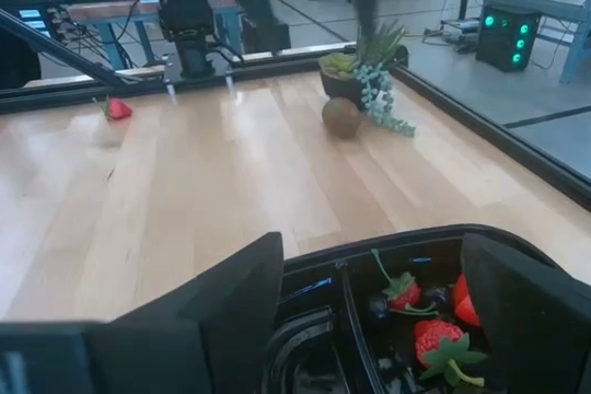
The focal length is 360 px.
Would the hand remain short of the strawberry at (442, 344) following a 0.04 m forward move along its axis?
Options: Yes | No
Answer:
Yes
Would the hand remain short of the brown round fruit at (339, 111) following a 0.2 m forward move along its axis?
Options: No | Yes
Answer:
Yes
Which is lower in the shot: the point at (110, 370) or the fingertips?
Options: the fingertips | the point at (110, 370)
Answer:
the point at (110, 370)
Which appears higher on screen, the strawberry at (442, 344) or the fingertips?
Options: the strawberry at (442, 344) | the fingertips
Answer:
the fingertips
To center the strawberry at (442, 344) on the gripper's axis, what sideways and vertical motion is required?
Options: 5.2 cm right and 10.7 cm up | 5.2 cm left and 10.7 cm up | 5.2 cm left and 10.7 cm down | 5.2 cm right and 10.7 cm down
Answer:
5.2 cm right and 10.7 cm down
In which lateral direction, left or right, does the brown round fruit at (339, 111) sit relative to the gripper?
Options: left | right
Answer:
left
